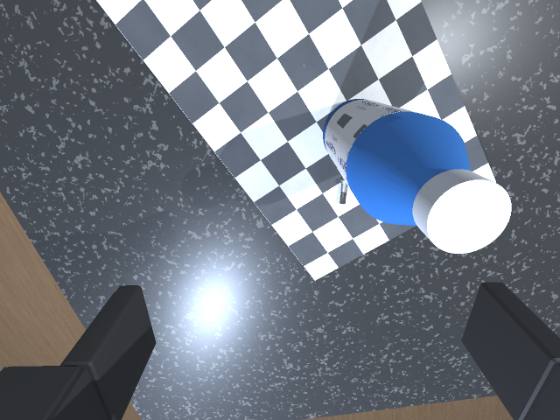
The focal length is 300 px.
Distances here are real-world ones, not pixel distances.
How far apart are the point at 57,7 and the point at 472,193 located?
0.319m

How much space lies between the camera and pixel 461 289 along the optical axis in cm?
34.9

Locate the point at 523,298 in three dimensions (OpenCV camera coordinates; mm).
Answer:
(289, 105, 354)

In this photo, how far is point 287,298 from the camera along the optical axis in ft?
1.166

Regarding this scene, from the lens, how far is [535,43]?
0.247 meters

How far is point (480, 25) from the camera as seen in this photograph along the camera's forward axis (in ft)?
0.794

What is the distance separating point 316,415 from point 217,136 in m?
0.423

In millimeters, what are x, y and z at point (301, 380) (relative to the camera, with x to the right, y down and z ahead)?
(30, 235, 413)

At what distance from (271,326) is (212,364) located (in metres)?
0.105

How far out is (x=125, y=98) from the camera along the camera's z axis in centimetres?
26.5

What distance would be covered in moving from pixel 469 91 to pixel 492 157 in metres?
0.070

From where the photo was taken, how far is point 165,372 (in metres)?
0.407

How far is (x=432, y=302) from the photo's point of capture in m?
0.357

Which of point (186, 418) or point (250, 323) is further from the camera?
point (186, 418)

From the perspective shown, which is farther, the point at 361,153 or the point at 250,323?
the point at 250,323

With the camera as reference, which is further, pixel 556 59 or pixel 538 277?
pixel 538 277

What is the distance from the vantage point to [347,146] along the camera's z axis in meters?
0.179
